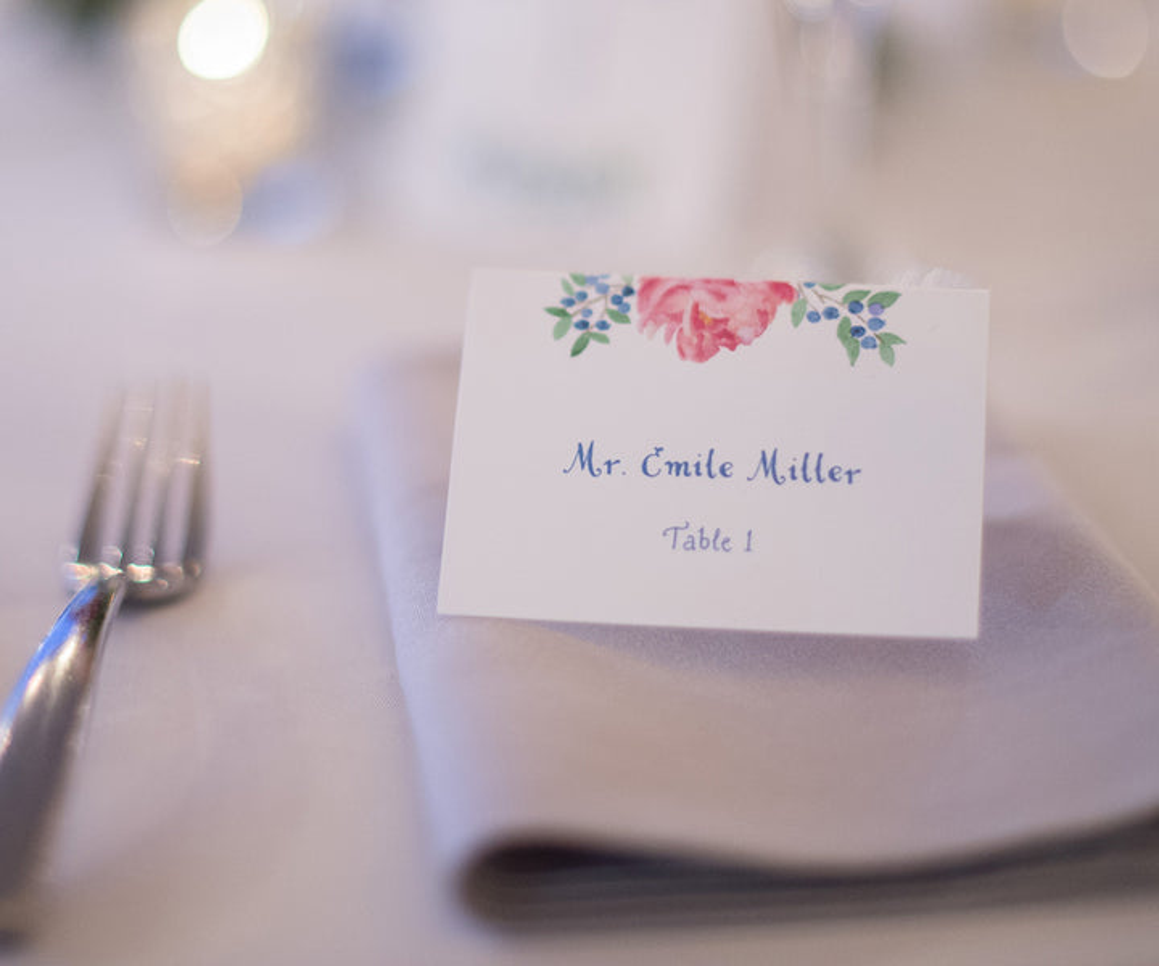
Give me the depth of the white folded place card at x=718, y=454.
1. 15.7 cm 2. 47.4 cm 3. 27.3 cm
3.

What depth does the camera see the fork tines at?
1. 46.7 cm 2. 15.6 cm 3. 22.5 cm 4. 32.4 cm
4.

The spot at pixel x=15, y=300 — depth?
1. 42.9 cm 2. 25.1 cm
1.

What's the additional depth of the spot at pixel x=60, y=358 compared with the spot at pixel x=282, y=507?
1. 10.3 cm 2. 6.0 cm
2.

how far away is the spot at pixel x=765, y=683 from the camera in this shot
1. 26.6 cm 2. 16.8 cm 3. 42.3 cm
1.

